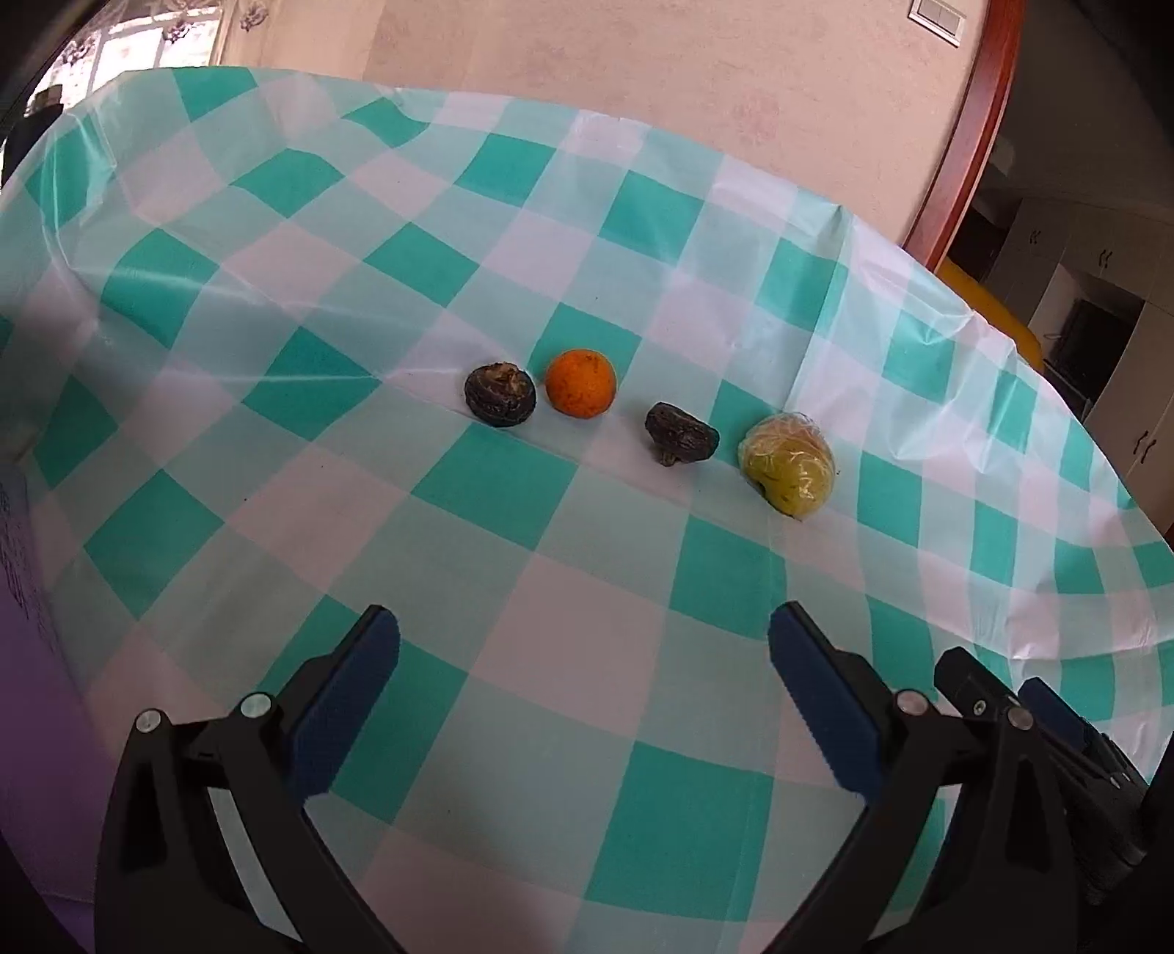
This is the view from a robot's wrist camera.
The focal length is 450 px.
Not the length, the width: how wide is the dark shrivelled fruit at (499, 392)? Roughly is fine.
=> Something like 35 mm.
